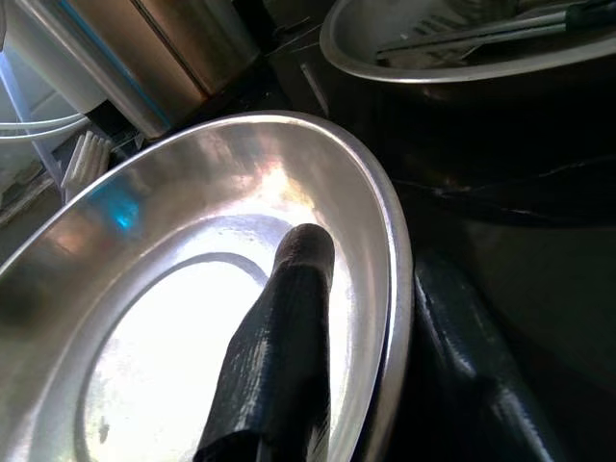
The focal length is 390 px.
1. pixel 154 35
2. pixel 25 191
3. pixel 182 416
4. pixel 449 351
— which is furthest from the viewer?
pixel 25 191

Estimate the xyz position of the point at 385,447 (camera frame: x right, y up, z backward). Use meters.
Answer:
(0.013, -0.037, -0.063)

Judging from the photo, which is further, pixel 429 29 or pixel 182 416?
pixel 429 29

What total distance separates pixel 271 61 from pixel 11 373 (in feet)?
0.83

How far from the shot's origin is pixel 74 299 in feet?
0.61

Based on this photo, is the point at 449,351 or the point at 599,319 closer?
the point at 449,351

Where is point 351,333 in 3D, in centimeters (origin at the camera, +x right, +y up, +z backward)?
(1.3, -3.2, -11.3)

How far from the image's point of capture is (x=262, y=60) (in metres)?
0.30

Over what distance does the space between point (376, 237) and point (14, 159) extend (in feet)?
1.59

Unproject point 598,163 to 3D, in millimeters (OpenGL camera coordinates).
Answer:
(90, 19, -118)

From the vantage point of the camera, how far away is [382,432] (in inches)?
2.47

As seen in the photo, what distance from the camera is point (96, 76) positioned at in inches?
10.12

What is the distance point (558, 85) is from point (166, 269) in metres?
0.17

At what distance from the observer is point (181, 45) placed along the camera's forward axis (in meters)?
0.26

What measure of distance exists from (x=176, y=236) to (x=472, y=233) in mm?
136

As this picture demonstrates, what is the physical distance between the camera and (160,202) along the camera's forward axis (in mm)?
191

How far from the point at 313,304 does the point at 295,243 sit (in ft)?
0.08

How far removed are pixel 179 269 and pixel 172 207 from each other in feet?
0.11

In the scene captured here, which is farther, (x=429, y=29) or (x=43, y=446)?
(x=429, y=29)

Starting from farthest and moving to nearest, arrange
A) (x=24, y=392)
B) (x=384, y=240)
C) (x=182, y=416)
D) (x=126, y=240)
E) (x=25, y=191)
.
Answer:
(x=25, y=191) > (x=126, y=240) > (x=24, y=392) > (x=182, y=416) > (x=384, y=240)

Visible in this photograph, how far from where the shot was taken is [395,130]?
17.2 cm

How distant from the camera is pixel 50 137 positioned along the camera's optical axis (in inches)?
15.52

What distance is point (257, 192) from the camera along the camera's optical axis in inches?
6.71
